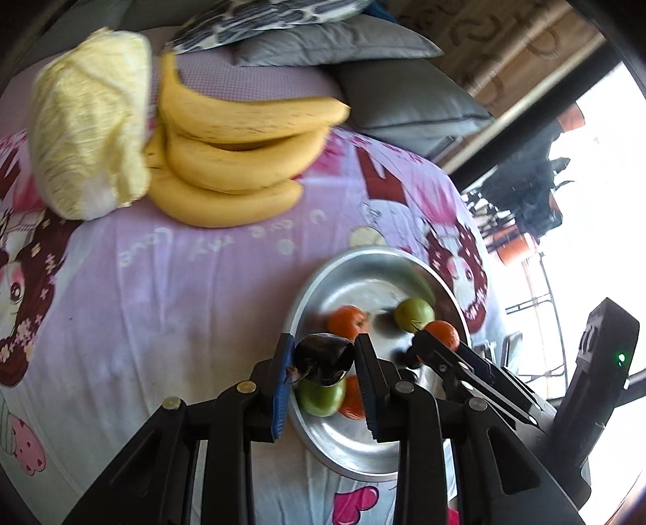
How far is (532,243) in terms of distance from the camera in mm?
1285

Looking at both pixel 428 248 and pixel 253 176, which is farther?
pixel 428 248

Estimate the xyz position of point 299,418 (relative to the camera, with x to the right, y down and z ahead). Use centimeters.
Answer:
(-1.6, 10.1, 15.8)

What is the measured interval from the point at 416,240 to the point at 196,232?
28.0cm

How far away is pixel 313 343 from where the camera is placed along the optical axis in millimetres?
113

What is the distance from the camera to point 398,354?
254mm

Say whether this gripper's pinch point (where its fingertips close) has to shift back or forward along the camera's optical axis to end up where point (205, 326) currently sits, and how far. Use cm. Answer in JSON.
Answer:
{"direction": "forward", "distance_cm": 5.2}

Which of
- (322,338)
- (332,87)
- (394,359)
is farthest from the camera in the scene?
(332,87)

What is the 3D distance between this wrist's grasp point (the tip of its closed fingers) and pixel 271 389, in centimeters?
5.4

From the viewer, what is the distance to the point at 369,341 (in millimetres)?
114

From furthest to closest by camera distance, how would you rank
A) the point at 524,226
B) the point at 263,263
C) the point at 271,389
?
the point at 524,226
the point at 263,263
the point at 271,389

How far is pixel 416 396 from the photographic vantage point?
0.073m

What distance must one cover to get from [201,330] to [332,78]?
1.840 feet

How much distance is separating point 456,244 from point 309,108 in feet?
1.045

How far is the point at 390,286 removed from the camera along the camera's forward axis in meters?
0.276

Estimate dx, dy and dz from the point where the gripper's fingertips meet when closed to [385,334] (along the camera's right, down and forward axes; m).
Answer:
(0.068, 0.027, 0.125)

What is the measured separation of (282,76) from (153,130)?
34.0 cm

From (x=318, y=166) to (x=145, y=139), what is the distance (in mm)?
219

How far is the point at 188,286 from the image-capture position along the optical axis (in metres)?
0.187

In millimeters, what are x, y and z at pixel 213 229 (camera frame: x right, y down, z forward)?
(-103, -46, 216)

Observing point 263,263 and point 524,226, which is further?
point 524,226

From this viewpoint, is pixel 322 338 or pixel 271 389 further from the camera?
pixel 322 338

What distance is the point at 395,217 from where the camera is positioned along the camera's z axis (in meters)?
0.332

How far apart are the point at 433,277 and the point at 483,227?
104.3cm

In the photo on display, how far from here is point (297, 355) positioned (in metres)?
0.114

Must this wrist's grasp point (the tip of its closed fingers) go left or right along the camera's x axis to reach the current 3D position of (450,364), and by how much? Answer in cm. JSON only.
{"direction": "right", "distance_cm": 8.3}

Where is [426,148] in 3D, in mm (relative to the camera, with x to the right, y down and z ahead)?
(240, -297, 476)
